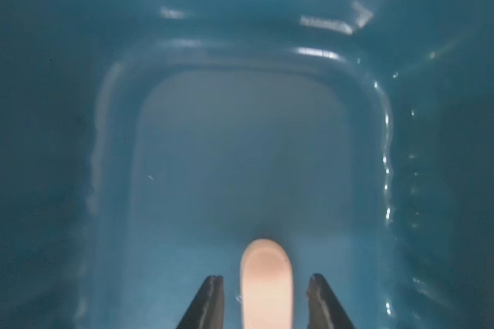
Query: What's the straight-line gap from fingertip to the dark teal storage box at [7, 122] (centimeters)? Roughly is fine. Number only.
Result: 10
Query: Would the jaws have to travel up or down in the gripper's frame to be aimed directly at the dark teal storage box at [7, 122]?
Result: up
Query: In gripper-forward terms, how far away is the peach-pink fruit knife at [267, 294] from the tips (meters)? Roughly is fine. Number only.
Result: 0.01
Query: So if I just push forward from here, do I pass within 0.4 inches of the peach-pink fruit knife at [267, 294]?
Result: No.
